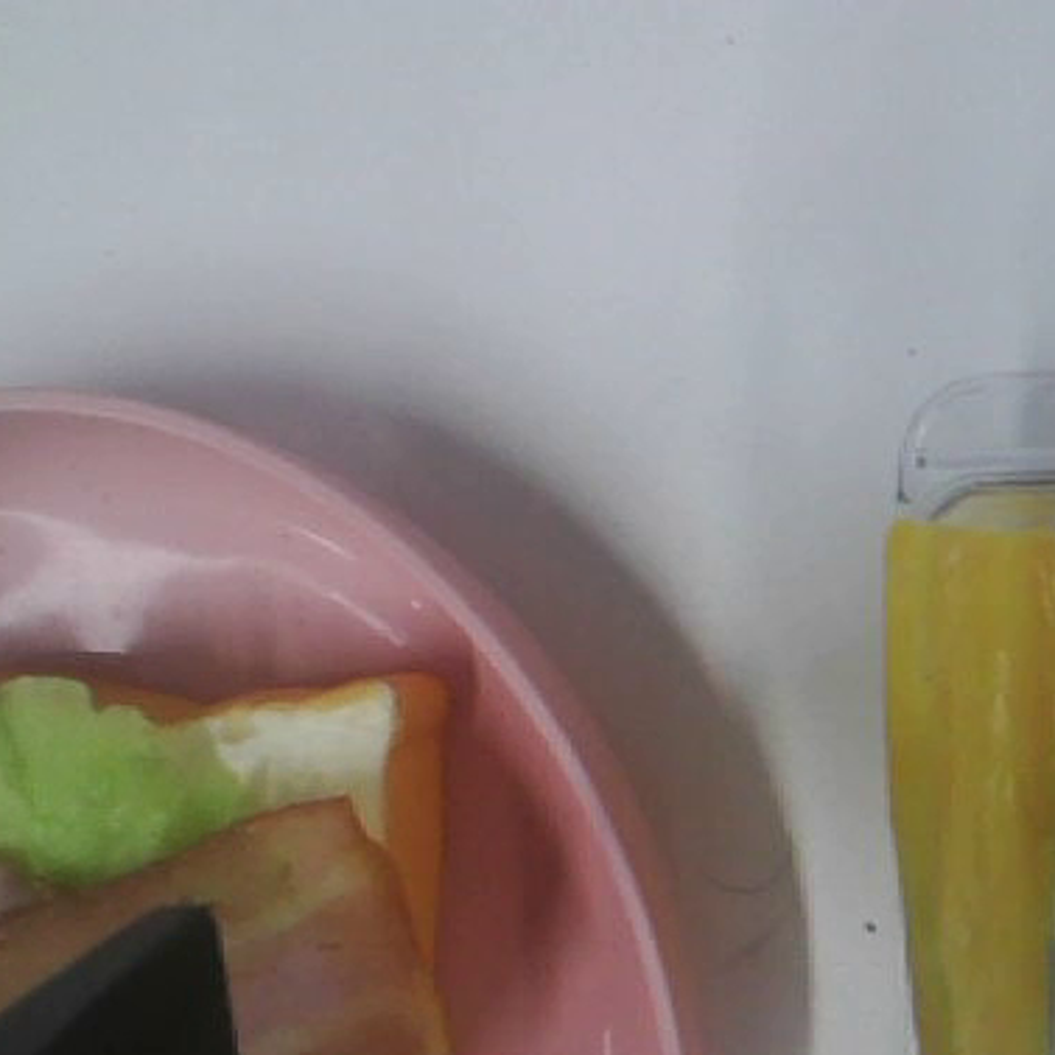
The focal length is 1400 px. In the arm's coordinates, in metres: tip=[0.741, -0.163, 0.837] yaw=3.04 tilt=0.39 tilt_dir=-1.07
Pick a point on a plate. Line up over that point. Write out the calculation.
Plate: pixel (6, 524)
Going straight down, the gripper lands at: (846, 806)
Gap right in the image ≈ -0.132 m
Gap up in the image ≈ 0.041 m
Image right, in the arm's axes = (cos(yaw), sin(yaw)) = (cos(3.04), sin(3.04)) = (-0.995, 0.101)
Image up, in the arm's axes = (-sin(yaw), cos(yaw)) = (-0.101, -0.995)
Move = gap right × image right + gap up × image up = -0.132 × (-0.995, 0.101) + 0.041 × (-0.101, -0.995) = (0.127, -0.054) m
New position = tip + move = (0.741, -0.163) + (0.127, -0.054) = (0.868, -0.217) m
Distance to move = √(0.127² + (-0.054)²) = 0.138 m
Lined up before the move (within 0.02 m)? 0.138 ≥ 0.02, so no
